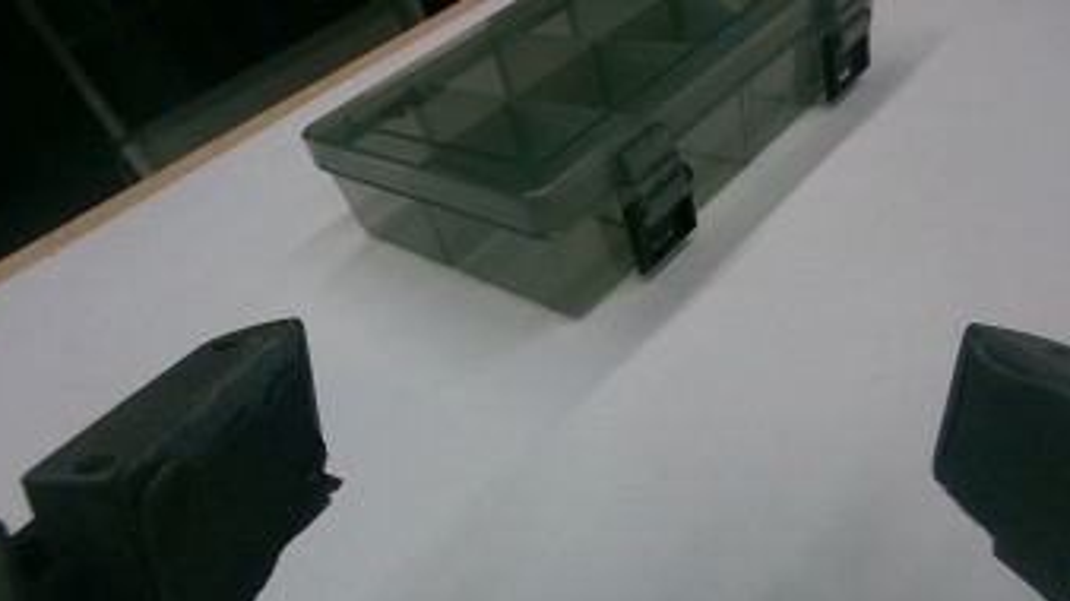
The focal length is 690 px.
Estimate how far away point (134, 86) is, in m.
1.538
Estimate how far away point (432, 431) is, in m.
0.197
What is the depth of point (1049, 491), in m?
0.077
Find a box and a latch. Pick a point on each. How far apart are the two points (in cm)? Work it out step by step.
Box: at (679, 83), depth ≈ 21.0 cm
Latch: at (650, 169), depth ≈ 20.0 cm
Gap across the image ≈ 3.1 cm
Depth gap = 21.0 − 20.0 = 1.0 cm
Distance = √(gap across the image² + depth gap²) = √(3.1² + 1.0²) = 3.3 cm
